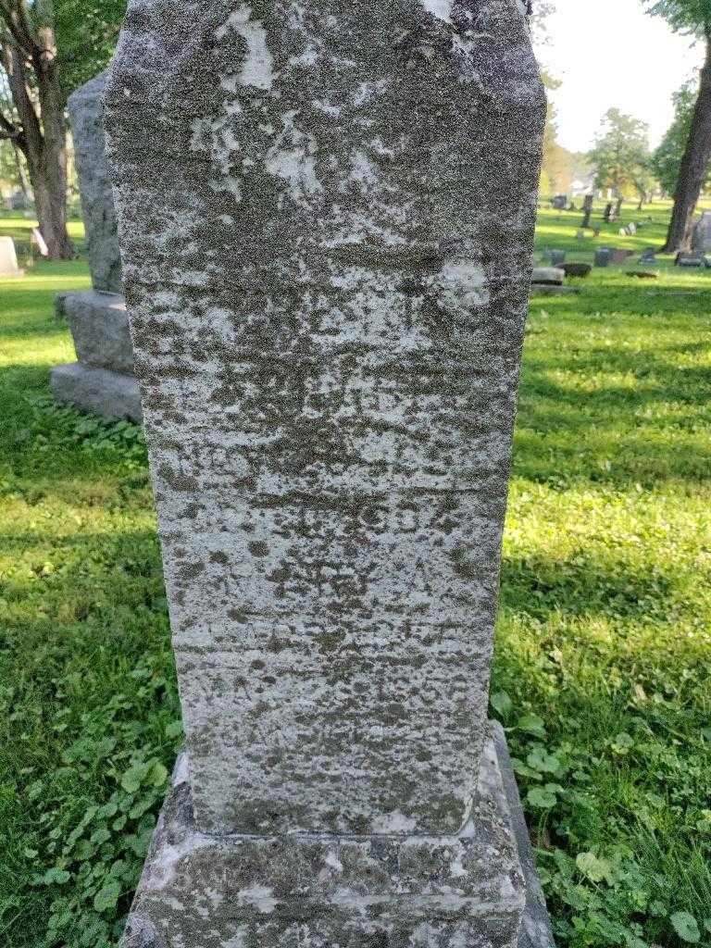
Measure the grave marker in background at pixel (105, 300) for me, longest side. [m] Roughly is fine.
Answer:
1.5 m
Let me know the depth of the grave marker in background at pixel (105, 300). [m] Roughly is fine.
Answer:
4.1 m
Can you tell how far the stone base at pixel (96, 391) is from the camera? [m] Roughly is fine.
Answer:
4.2 m
